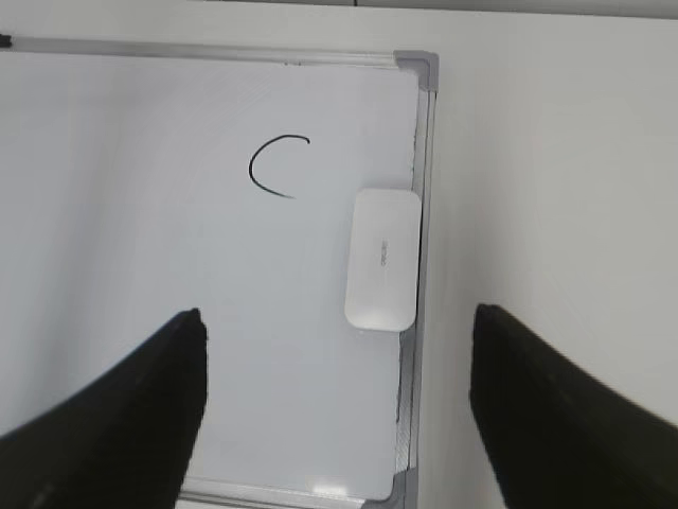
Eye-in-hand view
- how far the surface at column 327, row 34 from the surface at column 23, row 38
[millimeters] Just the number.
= 357
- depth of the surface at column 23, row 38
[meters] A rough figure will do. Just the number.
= 0.61
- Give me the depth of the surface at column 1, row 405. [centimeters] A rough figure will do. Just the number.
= 48
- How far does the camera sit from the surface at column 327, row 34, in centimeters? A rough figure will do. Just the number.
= 58
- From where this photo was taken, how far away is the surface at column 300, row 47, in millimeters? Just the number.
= 578
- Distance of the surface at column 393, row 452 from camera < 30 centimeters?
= no
